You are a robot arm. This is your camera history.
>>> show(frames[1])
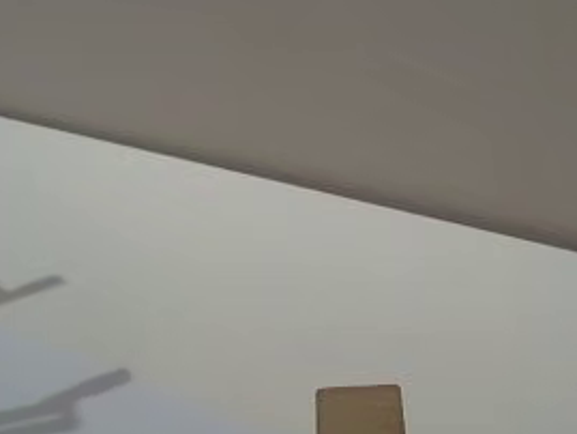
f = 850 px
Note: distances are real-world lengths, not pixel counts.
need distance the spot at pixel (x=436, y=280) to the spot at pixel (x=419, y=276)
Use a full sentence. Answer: The segment joining the spot at pixel (x=436, y=280) and the spot at pixel (x=419, y=276) has a length of 9 millimeters.
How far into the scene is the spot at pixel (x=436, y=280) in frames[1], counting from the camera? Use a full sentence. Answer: Relative to the camera, the spot at pixel (x=436, y=280) in frames[1] sits at a depth of 427 millimeters.
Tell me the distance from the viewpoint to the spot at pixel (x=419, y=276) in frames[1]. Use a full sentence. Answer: Along the camera's viewing axis, the spot at pixel (x=419, y=276) in frames[1] is 431 millimeters out.
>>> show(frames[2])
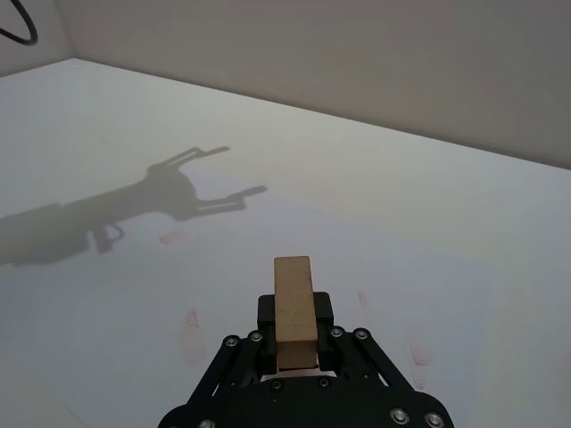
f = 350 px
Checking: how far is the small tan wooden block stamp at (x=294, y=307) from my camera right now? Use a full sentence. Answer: The depth of the small tan wooden block stamp at (x=294, y=307) is 160 millimeters.
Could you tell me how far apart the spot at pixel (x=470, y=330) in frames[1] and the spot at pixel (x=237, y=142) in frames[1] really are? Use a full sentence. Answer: From the spot at pixel (x=470, y=330) in frames[1] to the spot at pixel (x=237, y=142) in frames[1] it is 205 millimeters.
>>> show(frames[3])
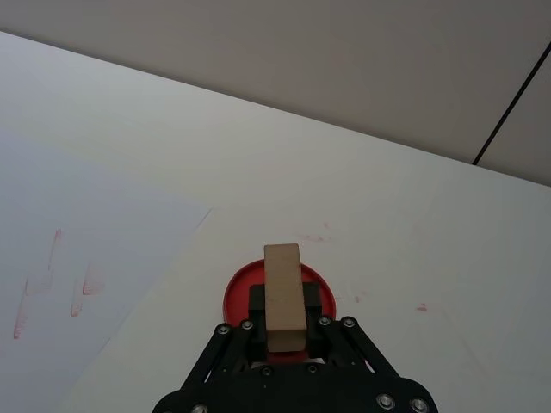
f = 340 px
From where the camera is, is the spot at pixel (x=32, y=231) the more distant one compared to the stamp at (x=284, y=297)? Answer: yes
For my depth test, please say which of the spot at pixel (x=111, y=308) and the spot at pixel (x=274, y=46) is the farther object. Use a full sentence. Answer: Ranking the spot at pixel (x=111, y=308) and the spot at pixel (x=274, y=46) by depth, the farther comes out as the spot at pixel (x=274, y=46).
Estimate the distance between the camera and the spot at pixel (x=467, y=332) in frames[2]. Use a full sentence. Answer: The distance between the lens and the spot at pixel (x=467, y=332) in frames[2] is 224 millimeters.
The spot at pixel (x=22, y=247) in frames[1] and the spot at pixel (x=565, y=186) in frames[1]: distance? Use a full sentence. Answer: The spot at pixel (x=22, y=247) in frames[1] and the spot at pixel (x=565, y=186) in frames[1] are 292 millimeters apart.
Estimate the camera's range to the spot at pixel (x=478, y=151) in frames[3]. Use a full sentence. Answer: Relative to the camera, the spot at pixel (x=478, y=151) in frames[3] sits at a depth of 367 millimeters.
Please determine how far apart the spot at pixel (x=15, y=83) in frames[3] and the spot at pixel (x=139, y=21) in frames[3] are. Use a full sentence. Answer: From the spot at pixel (x=15, y=83) in frames[3] to the spot at pixel (x=139, y=21) in frames[3] it is 150 millimeters.
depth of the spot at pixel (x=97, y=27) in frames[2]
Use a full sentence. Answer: The spot at pixel (x=97, y=27) in frames[2] is at a depth of 591 millimeters.
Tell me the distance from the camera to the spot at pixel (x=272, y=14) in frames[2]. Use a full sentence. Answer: In camera coordinates, the spot at pixel (x=272, y=14) in frames[2] has a depth of 430 millimeters.
